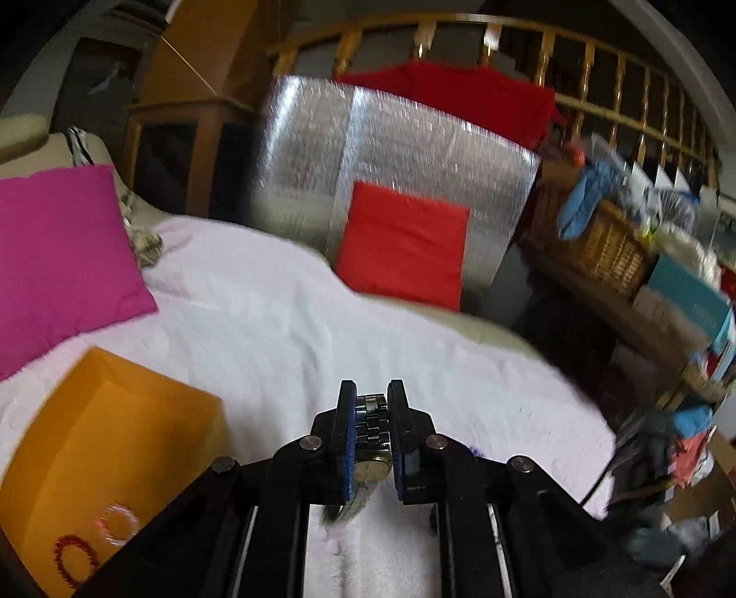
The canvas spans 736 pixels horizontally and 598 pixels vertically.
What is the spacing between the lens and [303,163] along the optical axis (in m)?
0.86

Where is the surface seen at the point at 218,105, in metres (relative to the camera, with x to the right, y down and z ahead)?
(-0.434, -0.610, 0.563)

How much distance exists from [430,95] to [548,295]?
35.52 inches

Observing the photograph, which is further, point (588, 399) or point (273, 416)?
point (588, 399)

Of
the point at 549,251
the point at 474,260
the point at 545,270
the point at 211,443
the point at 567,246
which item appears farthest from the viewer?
the point at 474,260

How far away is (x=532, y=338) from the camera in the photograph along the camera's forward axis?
1.07 meters

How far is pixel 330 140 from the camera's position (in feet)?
2.68

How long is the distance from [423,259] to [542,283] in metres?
0.60

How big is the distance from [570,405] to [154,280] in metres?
0.93

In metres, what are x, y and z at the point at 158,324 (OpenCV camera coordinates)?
(-0.349, 0.014, 0.379)

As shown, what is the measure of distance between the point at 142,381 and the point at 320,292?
389 mm

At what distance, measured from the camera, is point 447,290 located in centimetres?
84.1

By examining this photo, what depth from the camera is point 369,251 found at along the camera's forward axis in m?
0.81

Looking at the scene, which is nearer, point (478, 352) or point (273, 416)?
point (273, 416)

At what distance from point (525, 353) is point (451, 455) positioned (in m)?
0.73

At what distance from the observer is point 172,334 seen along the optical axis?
367mm

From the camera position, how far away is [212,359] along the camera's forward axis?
1.172 ft

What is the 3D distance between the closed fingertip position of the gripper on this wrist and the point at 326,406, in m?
0.24

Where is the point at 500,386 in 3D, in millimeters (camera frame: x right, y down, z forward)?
(248, 132, 477)

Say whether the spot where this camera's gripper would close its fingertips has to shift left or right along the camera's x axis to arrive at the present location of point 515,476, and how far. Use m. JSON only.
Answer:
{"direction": "right", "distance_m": 0.041}

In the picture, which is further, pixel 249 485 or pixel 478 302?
pixel 478 302

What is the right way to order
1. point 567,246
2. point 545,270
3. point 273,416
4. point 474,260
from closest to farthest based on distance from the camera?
1. point 273,416
2. point 567,246
3. point 545,270
4. point 474,260

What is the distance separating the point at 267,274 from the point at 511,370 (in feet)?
1.79

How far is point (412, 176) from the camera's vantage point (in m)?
0.87

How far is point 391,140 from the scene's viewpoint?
2.671ft

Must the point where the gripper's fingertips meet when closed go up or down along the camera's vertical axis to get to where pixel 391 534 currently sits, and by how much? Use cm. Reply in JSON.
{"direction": "down", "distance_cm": 17.8}

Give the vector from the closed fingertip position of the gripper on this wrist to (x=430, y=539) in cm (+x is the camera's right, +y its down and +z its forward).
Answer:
(6.3, 18.9, 8.2)
